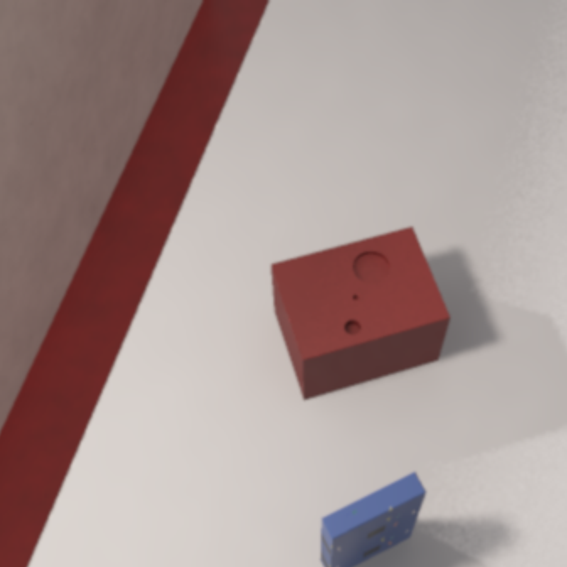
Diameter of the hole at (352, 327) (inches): 0.5
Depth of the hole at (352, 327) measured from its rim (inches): 0.3
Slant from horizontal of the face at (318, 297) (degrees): 0
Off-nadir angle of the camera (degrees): 28
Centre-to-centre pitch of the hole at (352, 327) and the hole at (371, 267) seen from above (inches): 2.0
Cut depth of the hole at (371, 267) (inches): 0.2
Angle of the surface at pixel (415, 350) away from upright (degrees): 0
